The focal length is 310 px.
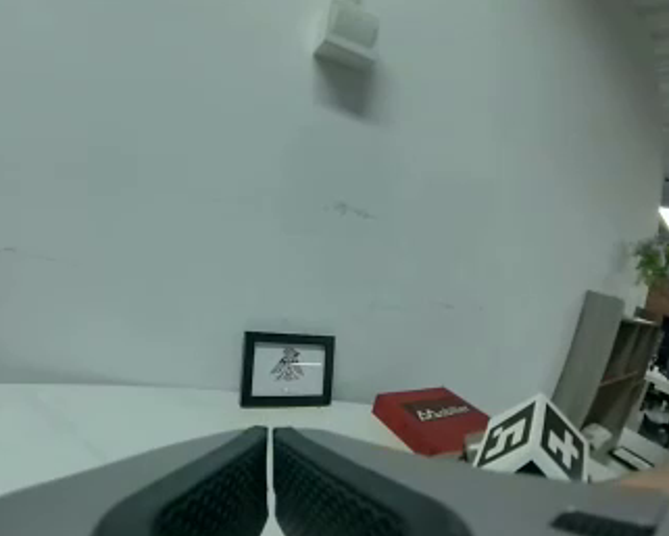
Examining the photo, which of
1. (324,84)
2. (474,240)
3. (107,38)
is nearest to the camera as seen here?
(107,38)

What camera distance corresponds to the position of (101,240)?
0.343 m

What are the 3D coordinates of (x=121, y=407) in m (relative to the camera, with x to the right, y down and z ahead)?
(-0.273, 0.189, 0.331)

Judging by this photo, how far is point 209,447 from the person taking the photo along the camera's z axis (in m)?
0.084

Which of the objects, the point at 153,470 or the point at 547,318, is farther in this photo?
the point at 547,318

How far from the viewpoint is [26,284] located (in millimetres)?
299

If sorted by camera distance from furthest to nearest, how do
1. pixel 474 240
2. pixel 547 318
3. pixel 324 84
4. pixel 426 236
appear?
pixel 547 318 > pixel 474 240 > pixel 426 236 > pixel 324 84

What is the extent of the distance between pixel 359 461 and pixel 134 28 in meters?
0.522

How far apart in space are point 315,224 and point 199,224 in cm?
17.5

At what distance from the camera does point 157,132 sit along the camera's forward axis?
35.5cm

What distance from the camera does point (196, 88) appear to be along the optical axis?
0.368 metres

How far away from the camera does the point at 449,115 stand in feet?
1.860

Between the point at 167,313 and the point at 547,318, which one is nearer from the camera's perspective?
the point at 167,313

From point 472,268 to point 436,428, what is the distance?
34.2 cm

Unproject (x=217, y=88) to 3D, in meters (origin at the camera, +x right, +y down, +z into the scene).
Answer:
(-0.150, -0.251, 0.381)

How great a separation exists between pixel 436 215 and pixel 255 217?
0.337 m

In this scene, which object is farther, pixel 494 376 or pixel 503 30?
pixel 494 376

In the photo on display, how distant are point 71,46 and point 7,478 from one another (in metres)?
0.528

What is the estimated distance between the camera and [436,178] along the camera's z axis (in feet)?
1.884

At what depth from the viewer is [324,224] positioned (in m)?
0.487

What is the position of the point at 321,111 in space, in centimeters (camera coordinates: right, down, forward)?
(-1.2, -23.7, 45.5)

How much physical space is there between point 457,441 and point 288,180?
446 mm

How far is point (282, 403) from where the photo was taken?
1.508 feet
